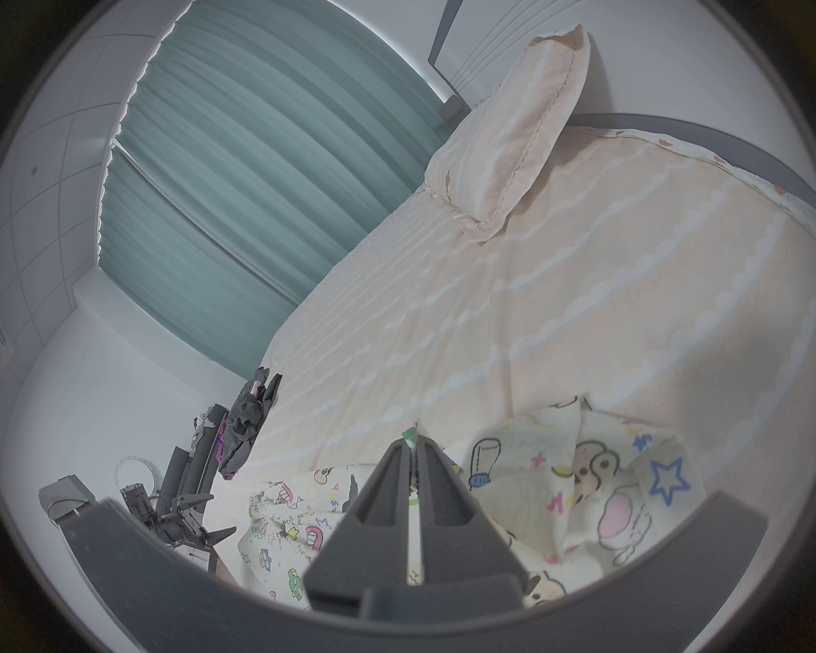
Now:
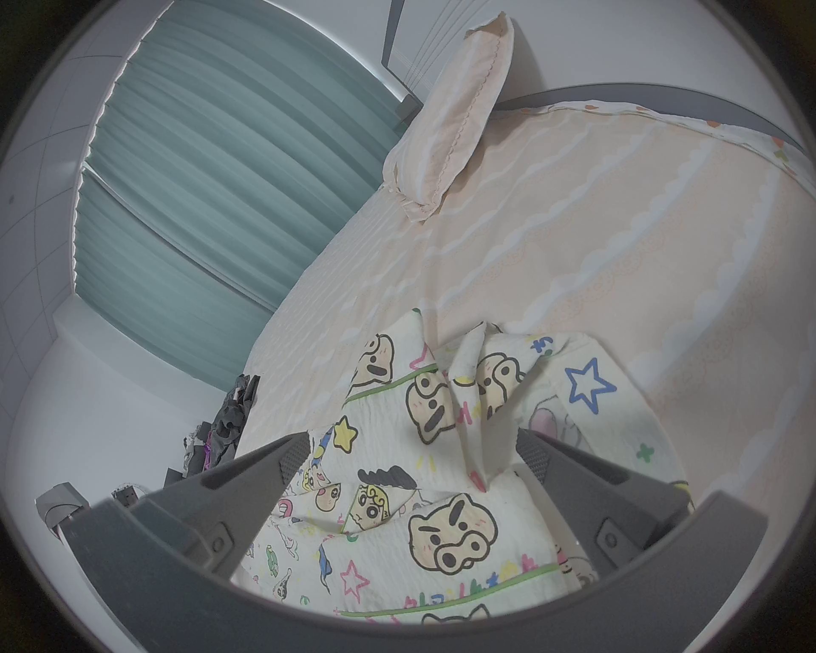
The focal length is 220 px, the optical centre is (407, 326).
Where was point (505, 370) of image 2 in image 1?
[604, 463]
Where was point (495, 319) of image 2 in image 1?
[580, 388]
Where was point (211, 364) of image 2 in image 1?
[231, 350]
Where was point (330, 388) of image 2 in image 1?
[372, 418]
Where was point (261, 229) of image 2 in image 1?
[291, 222]
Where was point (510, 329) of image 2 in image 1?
[596, 402]
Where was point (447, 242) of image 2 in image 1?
[517, 276]
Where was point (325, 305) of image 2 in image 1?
[361, 315]
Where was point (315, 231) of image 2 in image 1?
[347, 228]
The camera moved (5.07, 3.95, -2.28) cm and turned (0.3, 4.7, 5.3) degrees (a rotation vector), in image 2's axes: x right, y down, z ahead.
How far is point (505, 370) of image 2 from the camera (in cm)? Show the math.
Same point in image 1: (604, 463)
Lens distortion: too large to triangulate
Depth ≈ 11.0 cm
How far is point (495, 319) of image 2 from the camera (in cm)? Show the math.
Same point in image 1: (580, 388)
Lens distortion: too large to triangulate
Depth ≈ 16.2 cm
